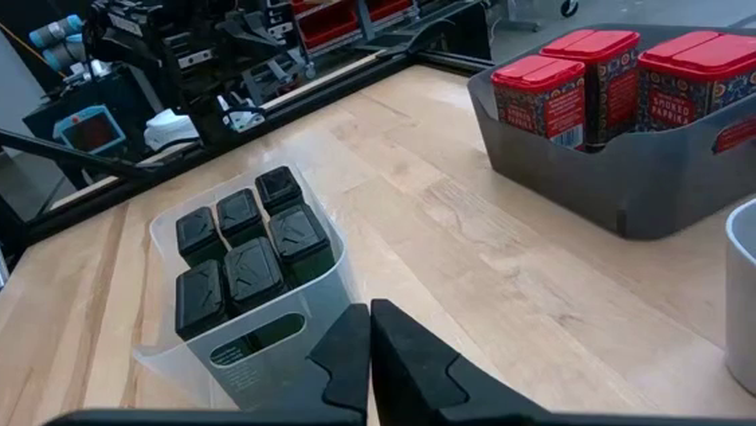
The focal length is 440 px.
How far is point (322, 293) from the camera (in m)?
0.259
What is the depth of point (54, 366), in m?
0.404
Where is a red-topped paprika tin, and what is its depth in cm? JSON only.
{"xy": [539, 82], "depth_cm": 32.2}
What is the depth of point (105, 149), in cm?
259.0
